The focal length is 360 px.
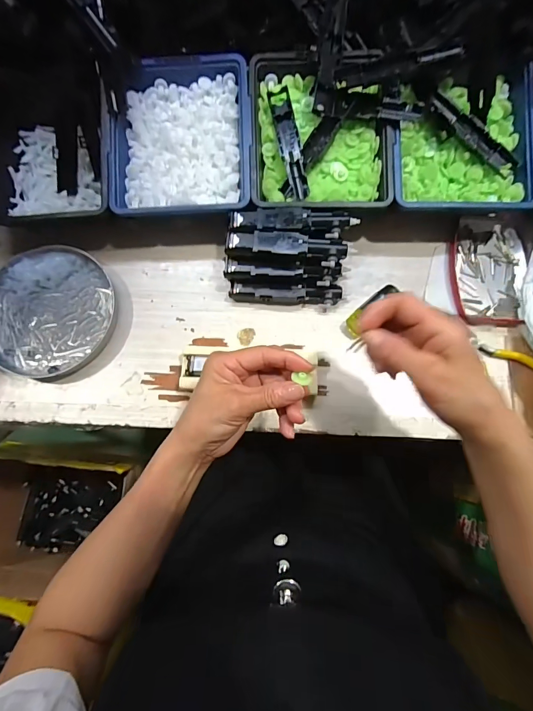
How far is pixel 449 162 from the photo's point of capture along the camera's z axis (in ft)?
1.28

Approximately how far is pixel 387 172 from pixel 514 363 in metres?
0.24

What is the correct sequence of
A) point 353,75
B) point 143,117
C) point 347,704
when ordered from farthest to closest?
point 143,117, point 353,75, point 347,704

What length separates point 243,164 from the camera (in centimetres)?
36.7

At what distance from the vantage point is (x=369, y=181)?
0.37 meters

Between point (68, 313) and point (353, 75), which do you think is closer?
point (353, 75)

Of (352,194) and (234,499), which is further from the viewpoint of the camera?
(234,499)

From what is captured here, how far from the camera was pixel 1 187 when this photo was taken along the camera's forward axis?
394mm

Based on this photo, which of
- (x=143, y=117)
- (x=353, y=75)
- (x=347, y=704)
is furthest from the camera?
(x=143, y=117)

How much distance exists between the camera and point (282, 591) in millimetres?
256

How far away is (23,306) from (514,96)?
1.907 ft

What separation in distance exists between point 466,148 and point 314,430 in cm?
33.6

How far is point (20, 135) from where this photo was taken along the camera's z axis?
0.42 m

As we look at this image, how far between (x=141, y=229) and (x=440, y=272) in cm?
34.4

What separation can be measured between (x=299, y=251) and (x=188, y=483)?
0.768 ft

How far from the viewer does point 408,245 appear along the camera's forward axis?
0.41m

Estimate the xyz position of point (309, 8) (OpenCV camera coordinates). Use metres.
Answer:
(0.046, -0.374, 0.388)

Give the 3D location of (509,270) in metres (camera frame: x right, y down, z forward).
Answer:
(0.272, -0.095, 0.403)

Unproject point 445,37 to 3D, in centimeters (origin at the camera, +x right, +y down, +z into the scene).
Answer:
(16.8, -29.8, 33.8)

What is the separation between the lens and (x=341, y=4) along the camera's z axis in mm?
359

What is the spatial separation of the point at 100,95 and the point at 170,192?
0.12 m

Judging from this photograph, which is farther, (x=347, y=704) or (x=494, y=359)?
(x=494, y=359)

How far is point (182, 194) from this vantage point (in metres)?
0.37
